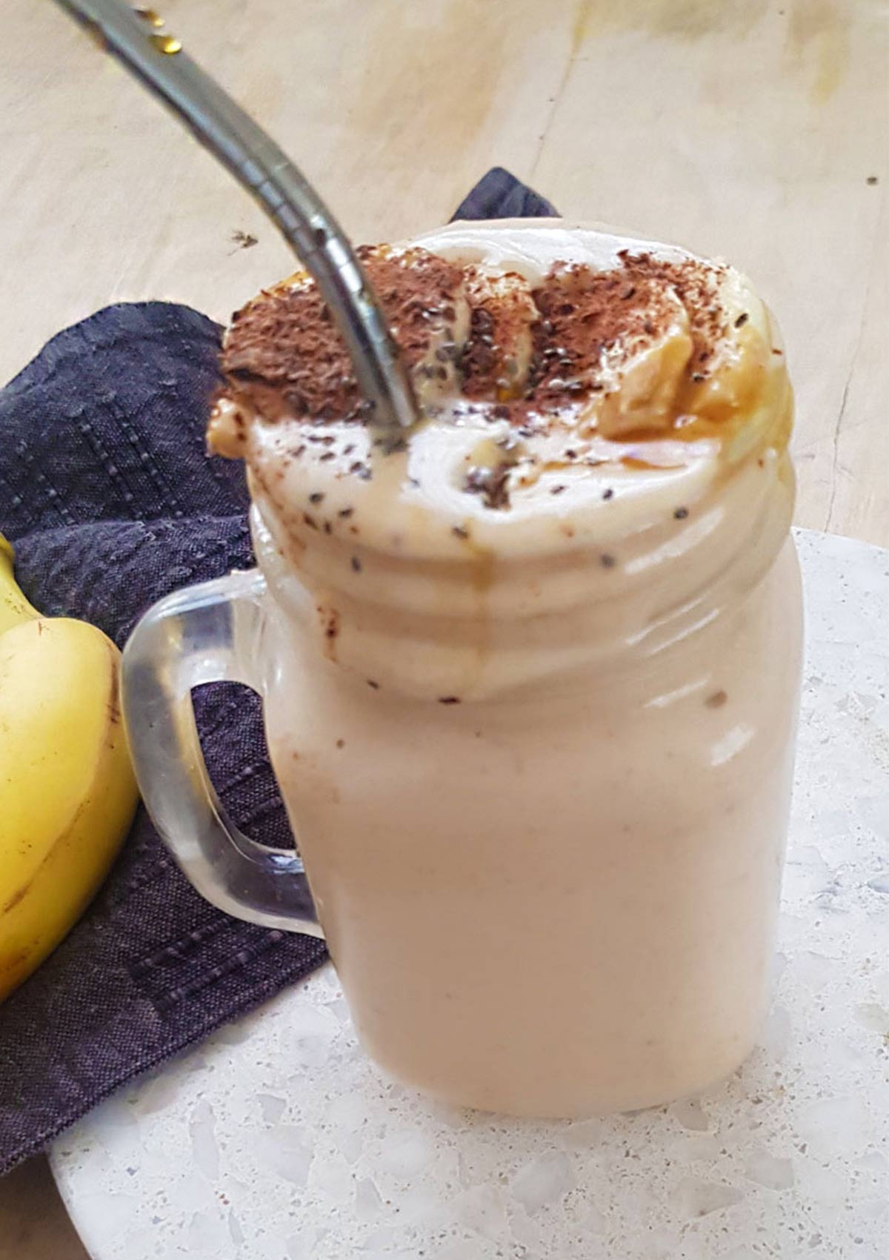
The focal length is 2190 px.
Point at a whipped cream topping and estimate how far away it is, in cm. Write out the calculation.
Position in the image: (507, 392)
Edge pixels: (210, 432), (784, 362)
Apparent size = √((784 − 210)² + (432 − 362)²) = 578 px
Actual size ≈ 8.0 cm
Distance from the camera = focal length × actual size ÷ apparent size = 2190 × 8.0 ÷ 578 = 30.3 cm
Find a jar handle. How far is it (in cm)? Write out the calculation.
Position in the image: (178, 756)
Edge pixels: (175, 595), (241, 917)
Apparent size = √((241 − 175)² + (917 − 595)²) = 329 px
Actual size ≈ 5.5 cm
Distance from the camera = focal length × actual size ÷ apparent size = 2190 × 5.5 ÷ 329 = 36.6 cm
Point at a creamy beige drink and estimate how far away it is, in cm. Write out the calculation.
Position in the image: (532, 655)
Edge pixels: (500, 227), (570, 1109)
Apparent size = √((570 − 500)² + (1109 − 227)²) = 885 px
Actual size ≈ 12.6 cm
Distance from the camera = focal length × actual size ÷ apparent size = 2190 × 12.6 ÷ 885 = 31.2 cm
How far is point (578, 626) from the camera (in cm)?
29.2
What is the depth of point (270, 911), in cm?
39.0
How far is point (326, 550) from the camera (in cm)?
29.7
